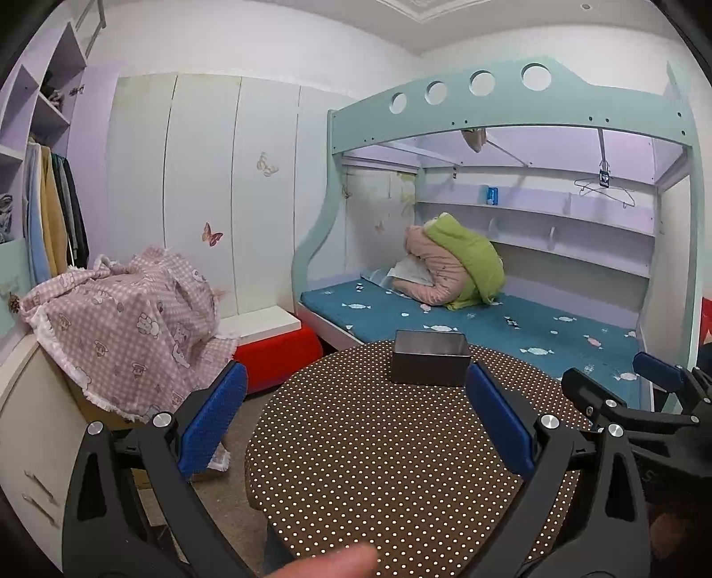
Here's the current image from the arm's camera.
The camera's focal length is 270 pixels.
[request] Determine the additional camera distance of pixel 504,187 over pixel 366,414.
[reply] 4.0 feet.
[request] Find the real distance, not the image one, between pixel 311,184 and pixel 503,155.
[reply] 4.4 feet.
[request] From the camera, how far is pixel 583,198?
[reply] 3.9 feet.
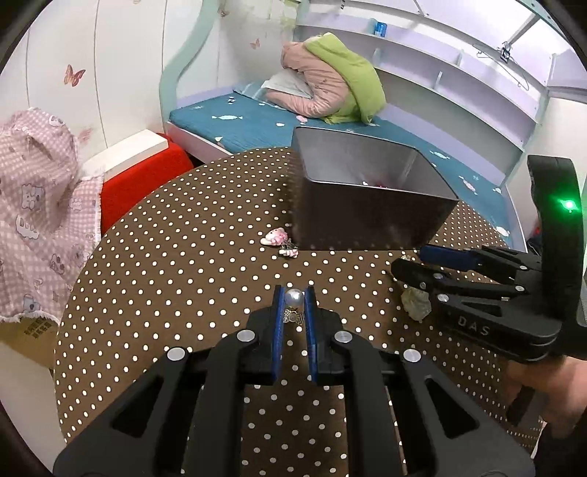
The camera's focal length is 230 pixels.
[request] Determine the additional camera distance of pixel 168,94 over pixel 415,165.
[reply] 2.4 feet.
[request] Find the real distance, not the image one, between pixel 283,100 and pixel 302,424.
[reply] 4.6 feet.
[request] From the camera, how far is pixel 411,305?
[reply] 0.5 feet.
